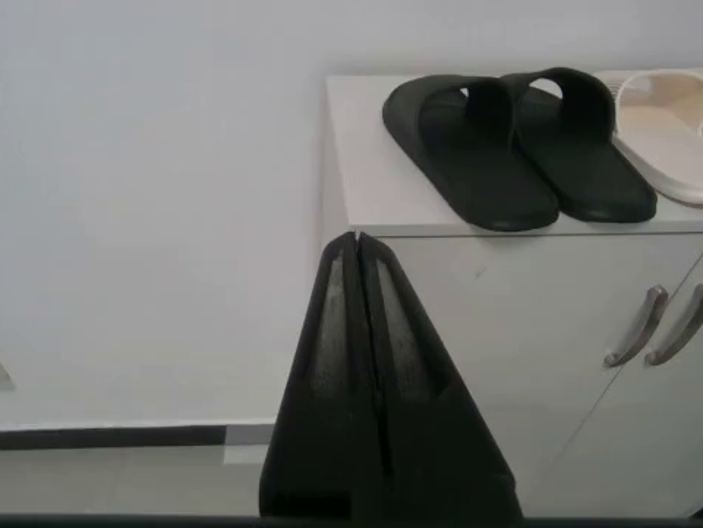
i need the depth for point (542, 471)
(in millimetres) I'd say 517 mm.
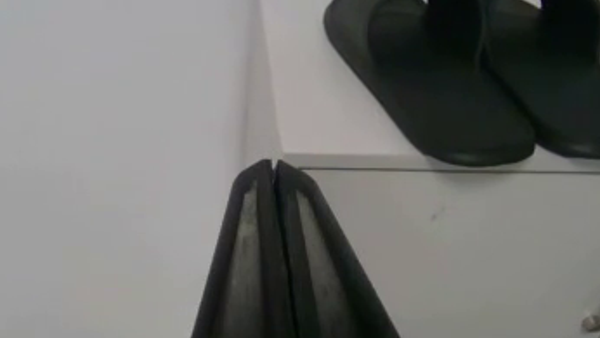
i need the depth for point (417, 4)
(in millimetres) I'd say 389 mm.
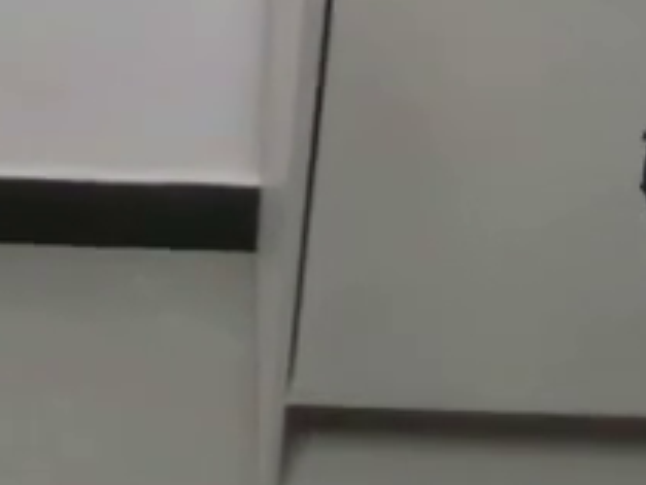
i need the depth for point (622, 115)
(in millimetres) I'd say 429 mm.
